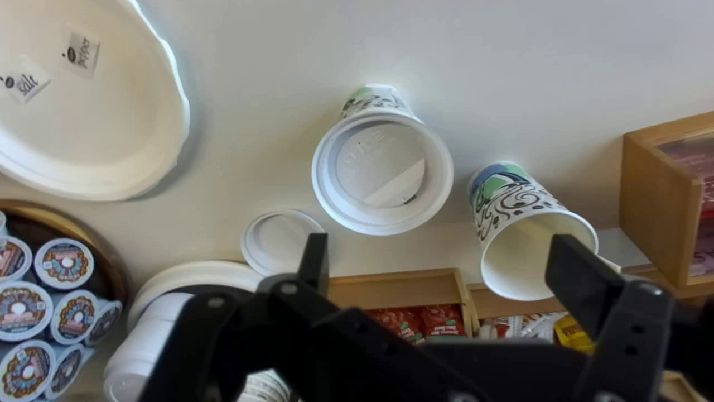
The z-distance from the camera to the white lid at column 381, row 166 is 27.3 cm.
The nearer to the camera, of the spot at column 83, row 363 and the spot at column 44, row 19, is the spot at column 44, row 19.
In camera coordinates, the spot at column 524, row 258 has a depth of 35.0 cm.
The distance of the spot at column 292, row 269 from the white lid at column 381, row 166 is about 22.8 cm.
